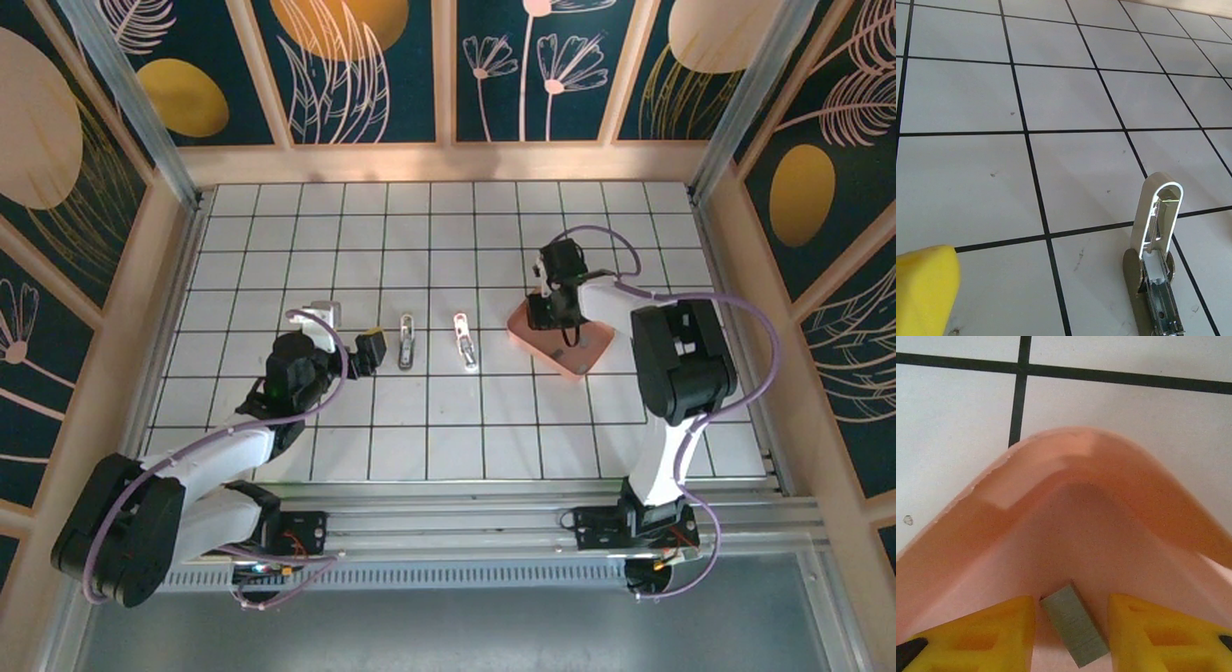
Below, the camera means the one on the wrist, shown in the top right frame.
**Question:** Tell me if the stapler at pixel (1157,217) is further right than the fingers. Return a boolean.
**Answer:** true

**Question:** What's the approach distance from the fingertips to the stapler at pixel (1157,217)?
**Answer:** 9.1 centimetres

